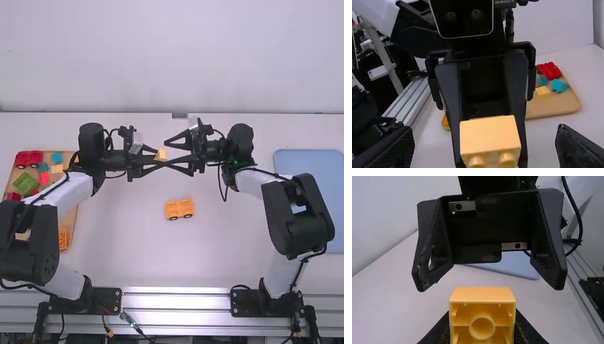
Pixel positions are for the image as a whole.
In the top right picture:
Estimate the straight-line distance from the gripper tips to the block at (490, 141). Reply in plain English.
From the fingertips, the distance to the block at (490, 141) comes to 0.006 meters.
